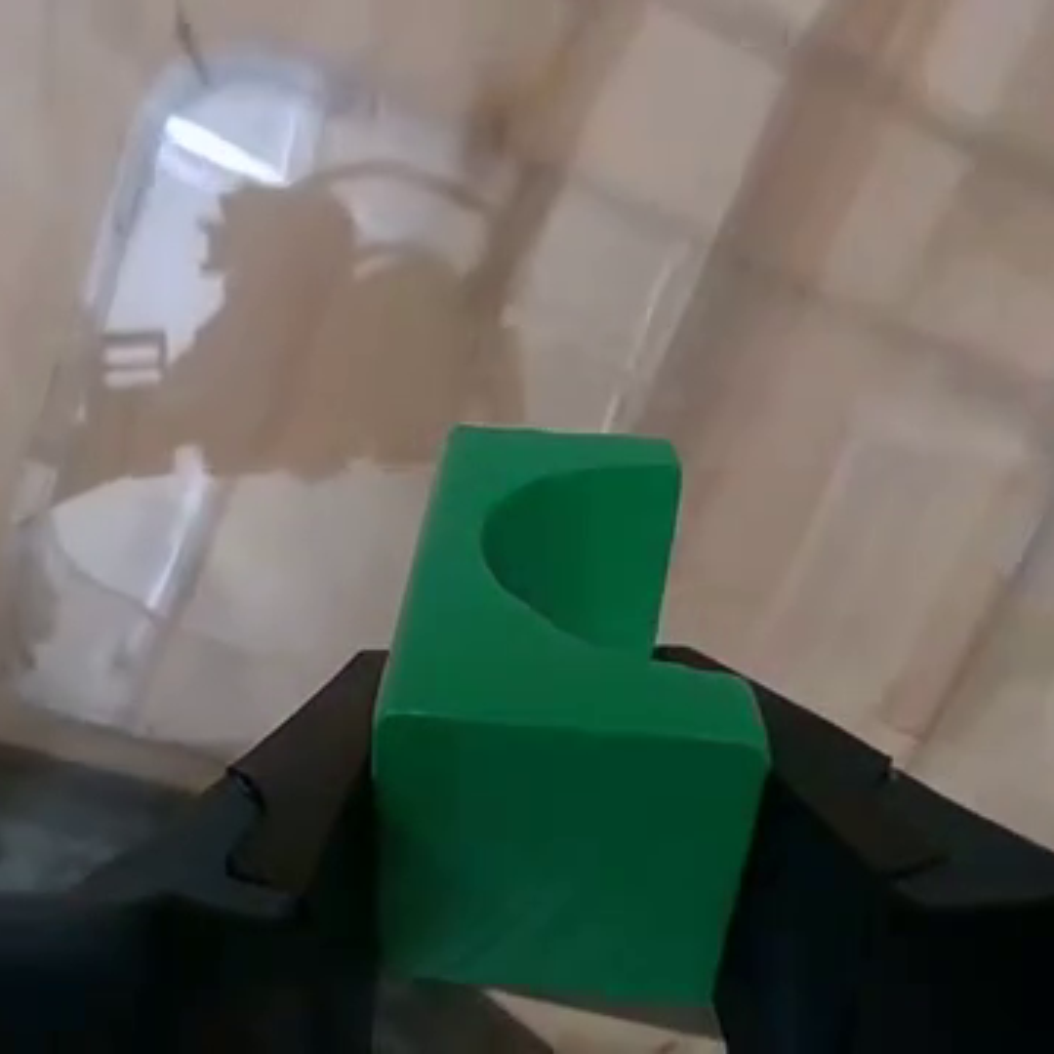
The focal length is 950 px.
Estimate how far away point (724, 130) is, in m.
0.195
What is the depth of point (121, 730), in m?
0.215
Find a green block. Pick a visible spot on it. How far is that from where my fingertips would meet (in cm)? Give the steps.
Where the fingertips would meet: at (508, 701), depth ≈ 11.0 cm
Green block: at (572, 756), depth ≈ 7.2 cm
Forward = object depth - fingertip depth = 7.2 - 11.0 = -3.8 cm
Right of the fingertips ≈ 0.1 cm
Down from the fingertips ≈ -0.2 cm
Straight-line distance = √(forward² + right² + down²) = √((-3.8)² + 0.1² + (-0.2)²) = 3.8 cm
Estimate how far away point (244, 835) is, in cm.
6.4
